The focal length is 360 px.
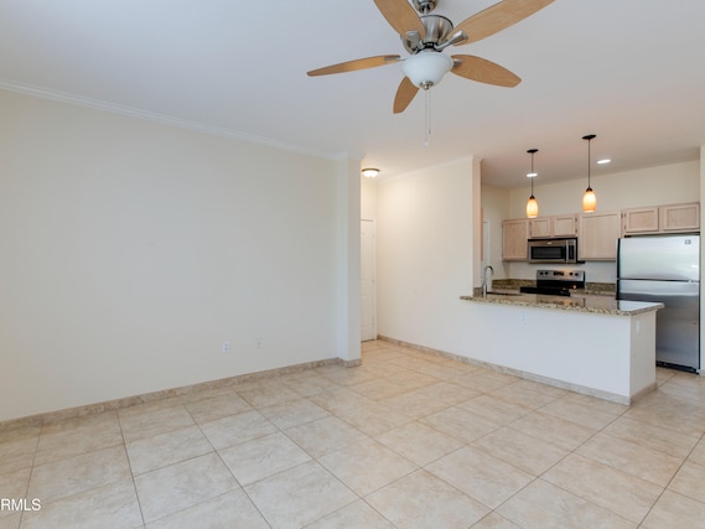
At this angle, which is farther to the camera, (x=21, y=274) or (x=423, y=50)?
(x=21, y=274)

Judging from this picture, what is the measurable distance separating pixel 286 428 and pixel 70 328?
2.09 m

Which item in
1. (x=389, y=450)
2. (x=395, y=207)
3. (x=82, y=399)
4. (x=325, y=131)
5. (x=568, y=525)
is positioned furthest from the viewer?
(x=395, y=207)

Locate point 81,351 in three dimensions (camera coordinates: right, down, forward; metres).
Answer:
(-2.42, 0.77, 3.19)

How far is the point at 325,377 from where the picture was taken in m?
4.35

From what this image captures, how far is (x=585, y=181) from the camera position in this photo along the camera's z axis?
6.08m

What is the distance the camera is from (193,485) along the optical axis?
2255 millimetres

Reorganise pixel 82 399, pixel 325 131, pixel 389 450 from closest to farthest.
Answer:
pixel 389 450, pixel 82 399, pixel 325 131

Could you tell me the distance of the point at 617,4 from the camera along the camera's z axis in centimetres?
201

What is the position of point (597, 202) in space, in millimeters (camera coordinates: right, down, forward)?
(3966, -1000, 5893)

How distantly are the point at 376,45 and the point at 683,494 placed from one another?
133 inches

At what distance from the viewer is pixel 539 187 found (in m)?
6.66

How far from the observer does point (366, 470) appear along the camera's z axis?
242 cm

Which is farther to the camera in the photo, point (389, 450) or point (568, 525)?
point (389, 450)

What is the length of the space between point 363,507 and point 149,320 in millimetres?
2665

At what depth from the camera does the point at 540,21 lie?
2.14m

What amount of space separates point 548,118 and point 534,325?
2294 millimetres

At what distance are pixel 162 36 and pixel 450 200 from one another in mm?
3895

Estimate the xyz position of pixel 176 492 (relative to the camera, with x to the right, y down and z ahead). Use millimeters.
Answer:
(-1069, 1386, 2182)

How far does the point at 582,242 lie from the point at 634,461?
4.06 m

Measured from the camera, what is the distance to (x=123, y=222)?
11.1 feet

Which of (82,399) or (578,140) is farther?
(578,140)

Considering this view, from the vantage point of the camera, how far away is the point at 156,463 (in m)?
2.48
